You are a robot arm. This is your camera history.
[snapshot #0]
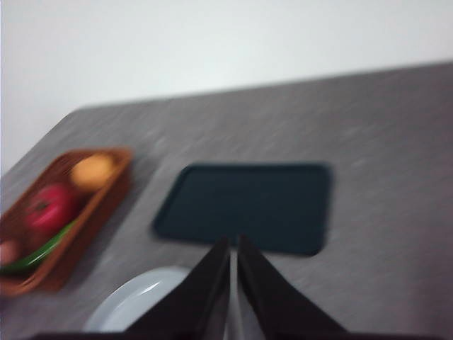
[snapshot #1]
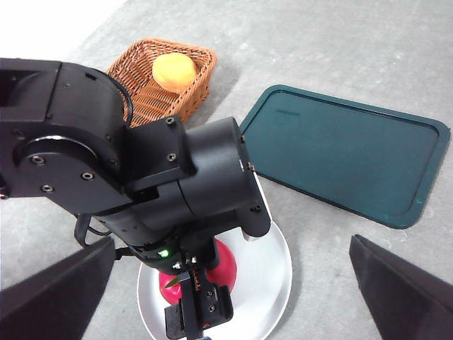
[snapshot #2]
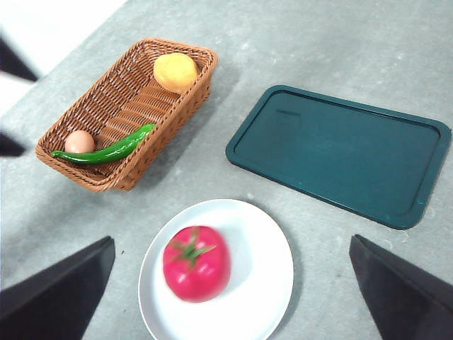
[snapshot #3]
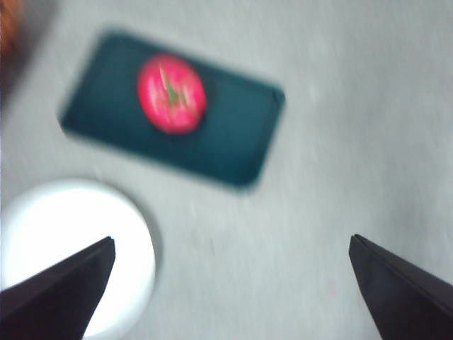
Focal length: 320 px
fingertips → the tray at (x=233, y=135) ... 0.312 m
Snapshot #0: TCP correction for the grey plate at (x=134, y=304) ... left 0.125 m, then down 0.239 m
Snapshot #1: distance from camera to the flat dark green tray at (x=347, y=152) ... 0.427 m
